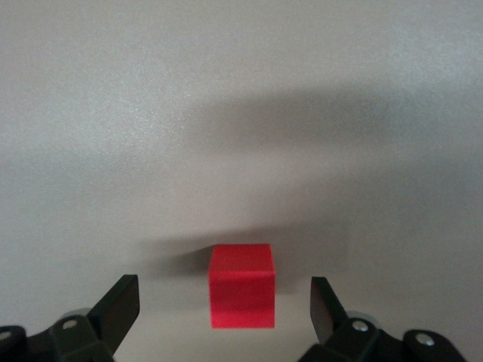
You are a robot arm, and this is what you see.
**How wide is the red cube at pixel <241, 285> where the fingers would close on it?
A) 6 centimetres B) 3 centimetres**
B) 3 centimetres

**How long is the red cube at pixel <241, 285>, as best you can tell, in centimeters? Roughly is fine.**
4 centimetres.

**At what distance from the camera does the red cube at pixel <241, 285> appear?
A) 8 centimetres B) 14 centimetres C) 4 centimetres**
B) 14 centimetres

